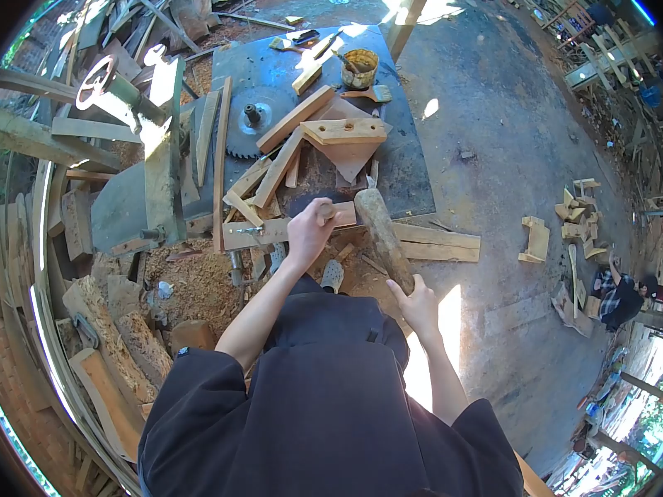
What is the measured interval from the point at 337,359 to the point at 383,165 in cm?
60.7

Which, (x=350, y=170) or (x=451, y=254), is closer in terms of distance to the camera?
(x=350, y=170)

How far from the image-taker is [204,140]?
756 mm

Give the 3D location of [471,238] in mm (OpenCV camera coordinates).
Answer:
(909, -69, 1488)

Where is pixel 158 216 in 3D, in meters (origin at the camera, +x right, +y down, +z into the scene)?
(-0.428, -0.082, 0.524)

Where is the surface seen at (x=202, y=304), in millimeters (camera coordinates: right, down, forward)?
(-846, 357, 1482)

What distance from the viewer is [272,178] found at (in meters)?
0.72

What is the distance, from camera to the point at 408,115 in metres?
0.76

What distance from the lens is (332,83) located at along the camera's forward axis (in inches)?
30.04

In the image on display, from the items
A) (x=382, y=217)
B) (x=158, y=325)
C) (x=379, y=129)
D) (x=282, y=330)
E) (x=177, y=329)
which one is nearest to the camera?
(x=282, y=330)

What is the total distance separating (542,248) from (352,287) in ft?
4.51

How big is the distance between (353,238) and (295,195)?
2.546 feet

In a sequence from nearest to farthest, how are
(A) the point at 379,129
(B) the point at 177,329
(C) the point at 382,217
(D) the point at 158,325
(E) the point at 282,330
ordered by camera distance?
(E) the point at 282,330 < (C) the point at 382,217 < (A) the point at 379,129 < (B) the point at 177,329 < (D) the point at 158,325

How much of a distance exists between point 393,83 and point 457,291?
130.0cm

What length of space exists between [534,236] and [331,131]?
1576 mm

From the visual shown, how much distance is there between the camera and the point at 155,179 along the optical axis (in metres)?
0.53

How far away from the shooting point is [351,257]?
150.1 centimetres

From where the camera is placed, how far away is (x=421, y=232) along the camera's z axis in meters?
1.48

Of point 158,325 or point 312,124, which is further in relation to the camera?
point 158,325

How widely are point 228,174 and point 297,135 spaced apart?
25.9cm

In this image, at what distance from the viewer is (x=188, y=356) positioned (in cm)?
35.3

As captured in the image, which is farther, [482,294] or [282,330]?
[482,294]

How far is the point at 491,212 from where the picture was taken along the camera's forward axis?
4.853 ft
